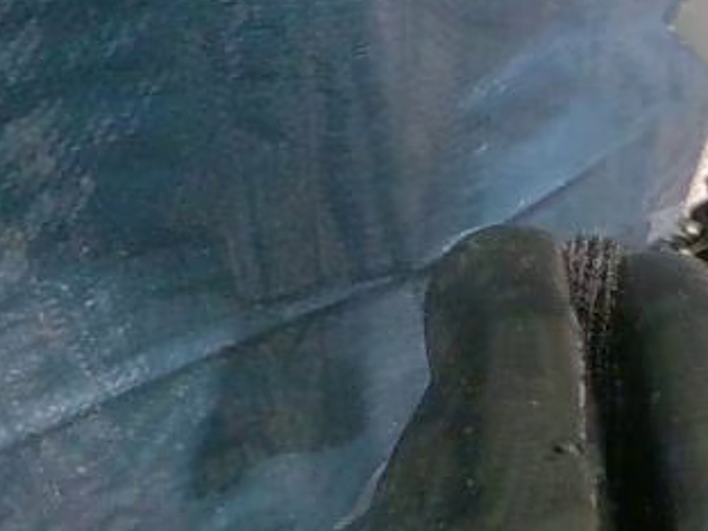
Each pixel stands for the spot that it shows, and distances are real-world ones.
**Question:** What is the direct line distance between pixel (146, 364) and pixel (348, 228)?
**Answer:** 0.075 m.

**Question:** At what distance from the camera does pixel (391, 153) appear?
**Answer:** 0.290 m.

**Question:** Let me check the distance from pixel (184, 171) to pixel (255, 327).
**Answer:** 0.095 m.

